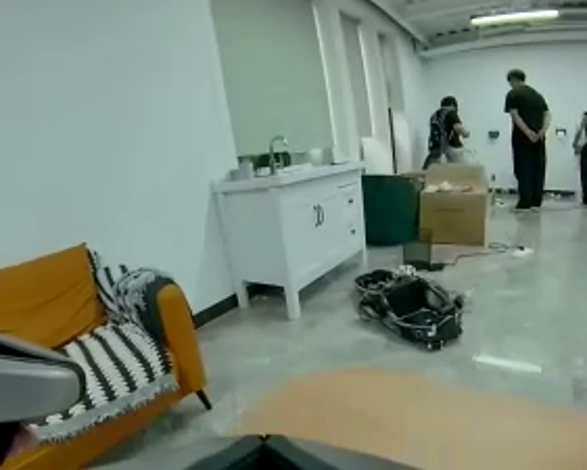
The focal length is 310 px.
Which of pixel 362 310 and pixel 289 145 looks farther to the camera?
pixel 289 145

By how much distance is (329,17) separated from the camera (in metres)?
2.944

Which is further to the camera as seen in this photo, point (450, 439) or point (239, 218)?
point (239, 218)

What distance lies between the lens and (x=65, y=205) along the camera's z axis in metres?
1.195

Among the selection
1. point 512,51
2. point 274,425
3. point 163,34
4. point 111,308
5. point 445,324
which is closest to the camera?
point 274,425

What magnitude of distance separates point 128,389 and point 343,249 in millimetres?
1641

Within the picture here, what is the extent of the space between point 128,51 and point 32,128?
63.5cm

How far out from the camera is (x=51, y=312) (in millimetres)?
924

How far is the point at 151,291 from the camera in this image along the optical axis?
895 mm

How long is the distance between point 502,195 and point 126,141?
17.690ft

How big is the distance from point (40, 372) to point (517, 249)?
2943 mm

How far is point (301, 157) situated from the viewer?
2.802 meters

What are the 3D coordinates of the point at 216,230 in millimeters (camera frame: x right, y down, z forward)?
(-467, -31, 1871)

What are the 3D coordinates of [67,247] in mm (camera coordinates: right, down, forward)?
(-996, 30, 1198)

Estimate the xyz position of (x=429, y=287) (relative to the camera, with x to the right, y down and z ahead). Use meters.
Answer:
(0.728, 0.265, 1.602)

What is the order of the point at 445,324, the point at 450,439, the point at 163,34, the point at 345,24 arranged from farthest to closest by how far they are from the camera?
the point at 345,24 > the point at 163,34 > the point at 445,324 > the point at 450,439

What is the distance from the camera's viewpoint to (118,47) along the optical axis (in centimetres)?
134.9

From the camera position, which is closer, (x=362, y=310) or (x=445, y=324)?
(x=445, y=324)

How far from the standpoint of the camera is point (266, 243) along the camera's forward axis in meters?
1.708

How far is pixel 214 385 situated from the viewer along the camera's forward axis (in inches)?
48.29

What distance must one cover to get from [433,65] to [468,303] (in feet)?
16.069

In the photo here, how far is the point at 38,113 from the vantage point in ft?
3.567

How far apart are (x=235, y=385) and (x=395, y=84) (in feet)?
14.891
